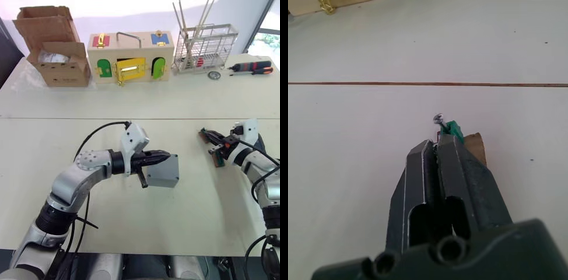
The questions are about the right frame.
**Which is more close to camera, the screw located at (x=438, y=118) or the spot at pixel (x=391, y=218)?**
The spot at pixel (x=391, y=218).

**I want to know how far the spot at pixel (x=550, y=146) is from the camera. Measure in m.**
~0.111 m.

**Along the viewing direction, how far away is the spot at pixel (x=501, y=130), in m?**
~0.122 m.

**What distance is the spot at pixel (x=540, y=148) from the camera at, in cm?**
~11.2 cm.

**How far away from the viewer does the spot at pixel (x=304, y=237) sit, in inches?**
~4.7 in.

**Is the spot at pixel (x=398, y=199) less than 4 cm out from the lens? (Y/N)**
N.

